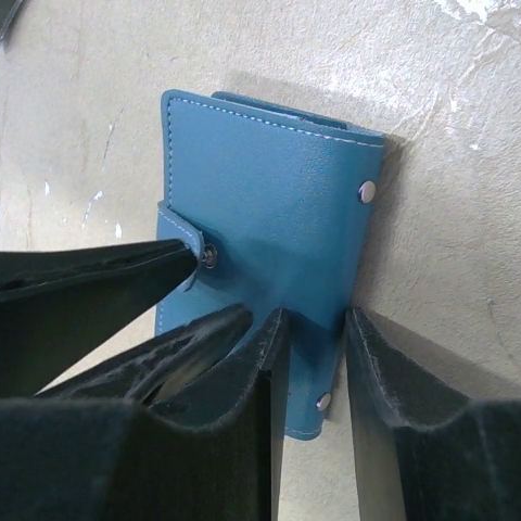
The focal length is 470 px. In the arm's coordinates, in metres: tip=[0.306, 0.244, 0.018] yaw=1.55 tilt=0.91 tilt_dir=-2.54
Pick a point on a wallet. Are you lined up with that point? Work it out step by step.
Wallet: pixel (270, 165)
Where the gripper would land if it went straight down: (317, 316)
Error right in the image ~ -0.010 m
Error up in the image ~ 0.047 m
Image right, in the arm's axes = (cos(yaw), sin(yaw)) = (cos(1.55), sin(1.55)) = (0.021, 1.000)
Image up, in the arm's axes = (-sin(yaw), cos(yaw)) = (-1.000, 0.021)
Move = error right * image right + error up * image up = -0.010 * (0.021, 1.000) + 0.047 * (-1.000, 0.021) = (-0.047, -0.009) m
Goal = tip + move = (0.306, 0.244) + (-0.047, -0.009) = (0.259, 0.235) m
Length of the move = sqrt((-0.047)**2 + (-0.009)**2) = 0.048 m
Lined up (within 0.02 m)? 0.048 >= 0.02, so no
